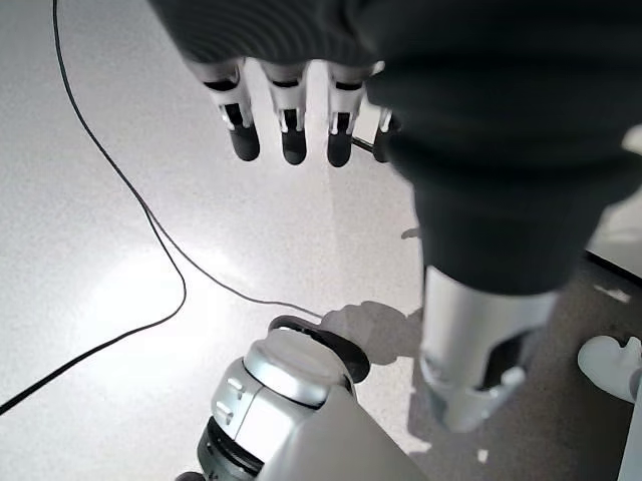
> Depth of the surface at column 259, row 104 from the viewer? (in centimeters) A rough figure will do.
70 centimeters
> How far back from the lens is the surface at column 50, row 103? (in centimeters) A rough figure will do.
67 centimeters
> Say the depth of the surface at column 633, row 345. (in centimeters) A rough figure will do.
53 centimeters
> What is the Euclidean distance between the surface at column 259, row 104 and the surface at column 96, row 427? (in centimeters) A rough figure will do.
70 centimeters
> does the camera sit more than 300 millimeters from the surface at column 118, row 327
yes
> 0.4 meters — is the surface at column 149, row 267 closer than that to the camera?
no
